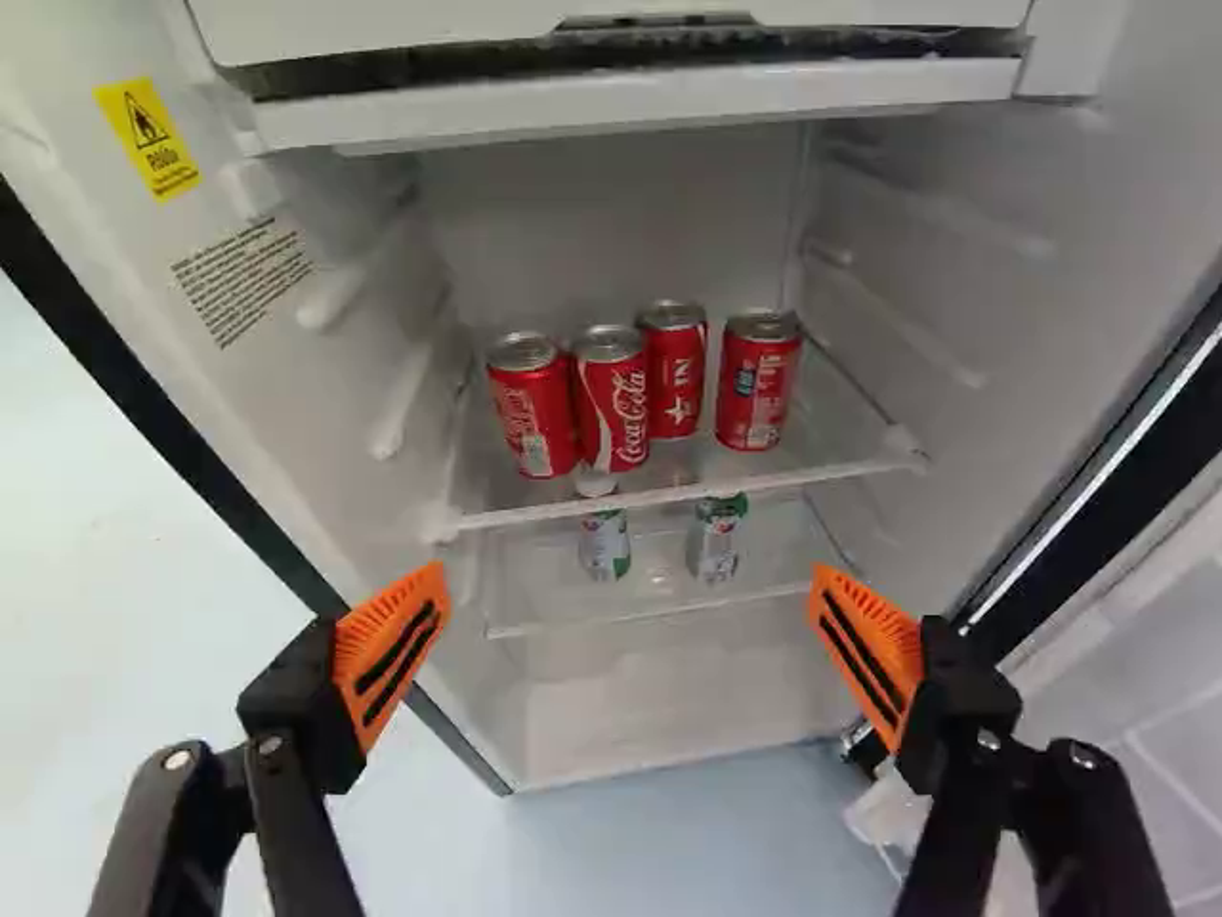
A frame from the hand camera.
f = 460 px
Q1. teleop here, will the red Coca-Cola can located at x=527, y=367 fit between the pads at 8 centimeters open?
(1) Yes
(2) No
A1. (1) Yes

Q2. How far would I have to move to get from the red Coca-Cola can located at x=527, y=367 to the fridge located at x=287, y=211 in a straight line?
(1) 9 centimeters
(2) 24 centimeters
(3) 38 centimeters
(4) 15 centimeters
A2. (4) 15 centimeters

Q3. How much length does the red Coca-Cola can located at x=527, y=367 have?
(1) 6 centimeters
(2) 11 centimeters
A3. (2) 11 centimeters

